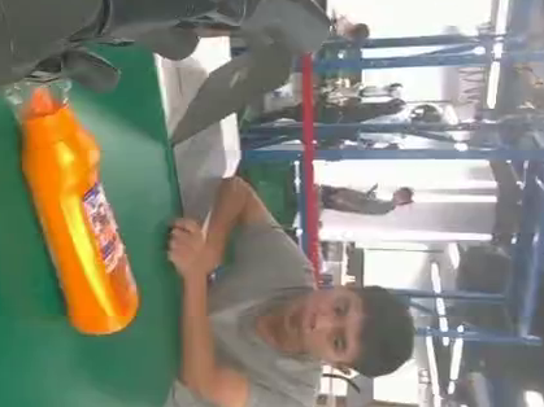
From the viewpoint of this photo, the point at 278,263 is 1.10 meters away.
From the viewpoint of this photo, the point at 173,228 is 0.91 meters away.
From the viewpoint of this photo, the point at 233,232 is 1.17 meters away.
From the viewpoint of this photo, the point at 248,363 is 1.03 meters away.
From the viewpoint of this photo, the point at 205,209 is 1.14 meters away.
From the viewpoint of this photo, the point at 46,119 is 0.47 meters away.
